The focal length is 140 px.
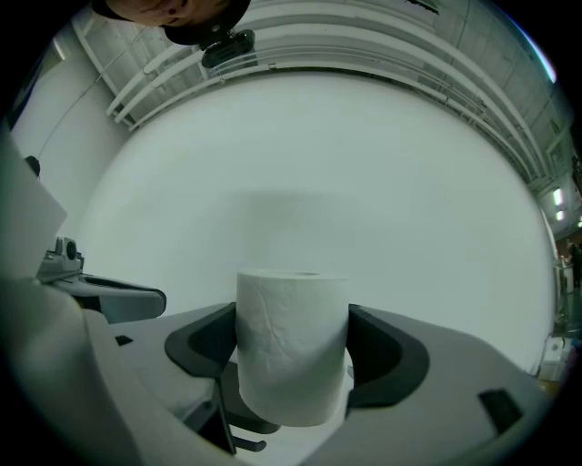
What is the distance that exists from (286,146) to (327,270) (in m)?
0.275

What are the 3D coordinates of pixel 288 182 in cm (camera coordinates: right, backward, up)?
(-0.7, -24.1, 9.0)

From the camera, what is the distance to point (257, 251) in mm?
199

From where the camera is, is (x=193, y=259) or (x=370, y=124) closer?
(x=193, y=259)

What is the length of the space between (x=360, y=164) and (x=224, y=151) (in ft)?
1.034

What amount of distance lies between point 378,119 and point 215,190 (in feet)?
1.678

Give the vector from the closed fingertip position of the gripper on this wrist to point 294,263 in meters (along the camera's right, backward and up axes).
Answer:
(0.009, -0.082, 0.009)

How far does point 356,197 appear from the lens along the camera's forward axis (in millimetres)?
218

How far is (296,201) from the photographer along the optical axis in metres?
0.224

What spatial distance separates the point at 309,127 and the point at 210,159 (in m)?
0.263

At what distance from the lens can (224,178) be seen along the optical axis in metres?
0.259

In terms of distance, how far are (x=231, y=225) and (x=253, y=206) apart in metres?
0.049

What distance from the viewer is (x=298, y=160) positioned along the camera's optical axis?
0.261 meters

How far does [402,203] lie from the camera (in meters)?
0.206

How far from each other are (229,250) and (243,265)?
3.4 centimetres

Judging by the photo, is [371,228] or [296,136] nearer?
[371,228]

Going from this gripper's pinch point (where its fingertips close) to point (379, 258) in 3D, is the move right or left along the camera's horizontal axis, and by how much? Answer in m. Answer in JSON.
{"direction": "right", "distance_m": 0.133}

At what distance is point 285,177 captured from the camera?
24.5 cm

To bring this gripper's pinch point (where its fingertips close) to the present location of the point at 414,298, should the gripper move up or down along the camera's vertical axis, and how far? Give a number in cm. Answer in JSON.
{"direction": "down", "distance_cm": 4.5}

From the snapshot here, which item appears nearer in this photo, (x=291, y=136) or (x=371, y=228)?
(x=371, y=228)

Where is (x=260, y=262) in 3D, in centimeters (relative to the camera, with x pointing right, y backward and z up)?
(-4.6, -19.3, -4.4)

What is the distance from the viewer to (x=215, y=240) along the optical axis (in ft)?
0.695

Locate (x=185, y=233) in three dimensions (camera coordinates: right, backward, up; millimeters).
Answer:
(-202, -222, -2)

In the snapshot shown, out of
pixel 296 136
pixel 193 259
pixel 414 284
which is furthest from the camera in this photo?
pixel 296 136

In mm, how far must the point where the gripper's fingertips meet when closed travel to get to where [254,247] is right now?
113

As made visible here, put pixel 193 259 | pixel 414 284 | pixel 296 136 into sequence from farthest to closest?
pixel 296 136
pixel 193 259
pixel 414 284

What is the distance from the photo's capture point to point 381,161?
245 mm
